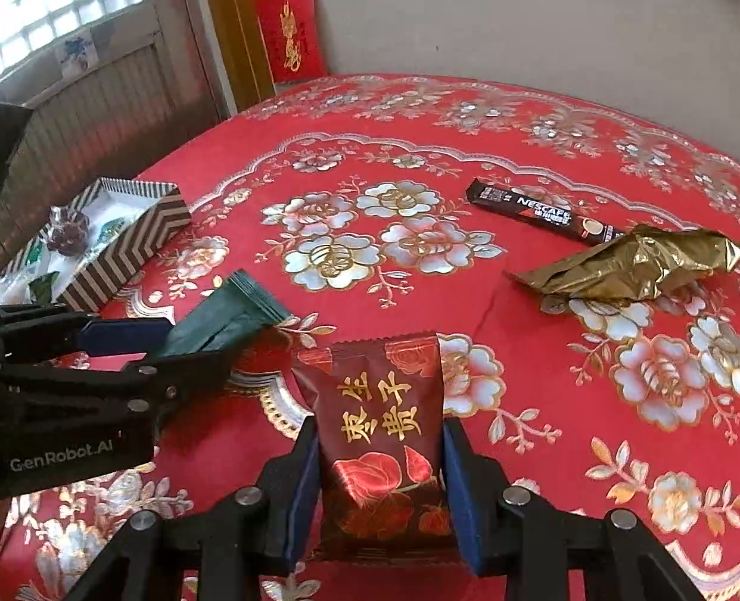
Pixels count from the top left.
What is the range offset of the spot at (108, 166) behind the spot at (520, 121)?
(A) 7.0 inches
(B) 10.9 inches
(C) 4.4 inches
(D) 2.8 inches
A
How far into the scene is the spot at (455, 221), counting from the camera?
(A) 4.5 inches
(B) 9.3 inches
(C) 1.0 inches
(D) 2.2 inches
B
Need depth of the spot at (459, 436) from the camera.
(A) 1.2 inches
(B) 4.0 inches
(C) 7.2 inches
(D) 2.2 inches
B
